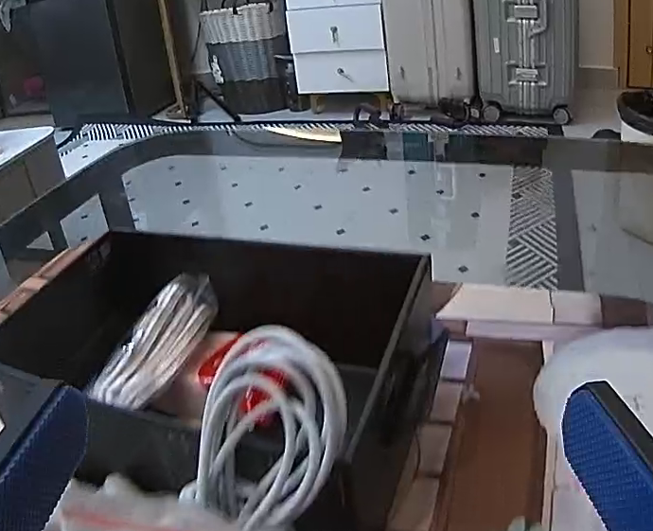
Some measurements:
Pixel [70, 15] lies at roughly 7.0 feet from the camera.
Relative to the camera, pixel [114, 20] sits at a depth of 6.9 feet.
The estimated depth of pixel [554, 118] from the camera is 5.9 feet.
The picture puts pixel [34, 13] at a depth of 7.2 feet.
